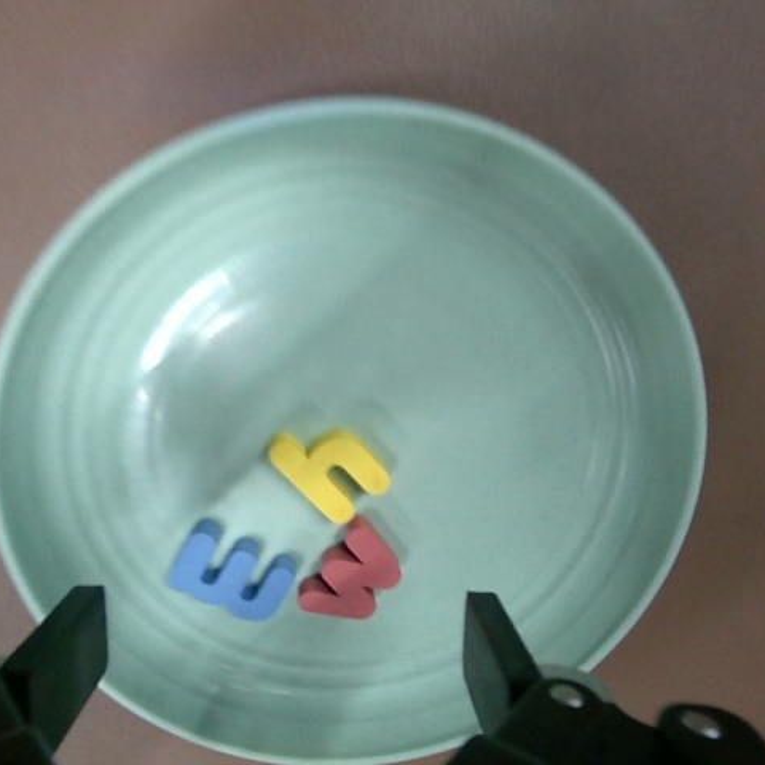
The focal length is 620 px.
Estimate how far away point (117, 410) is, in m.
0.183
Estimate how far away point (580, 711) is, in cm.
10.1
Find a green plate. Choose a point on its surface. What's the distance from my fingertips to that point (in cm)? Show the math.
Where the fingertips would meet: at (288, 623), depth ≈ 16.4 cm
Green plate: at (388, 270), depth ≈ 17.5 cm
Ahead = object depth − fingertip depth = 17.5 − 16.4 = 1.1 cm
Right of the fingertips ≈ 2.8 cm
Down from the fingertips ≈ -9.6 cm
Straight-line distance = √(ahead² + right² + down²) = √(1.1² + 2.8² + (-9.6)²) = 10.1 cm
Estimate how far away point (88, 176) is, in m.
0.170
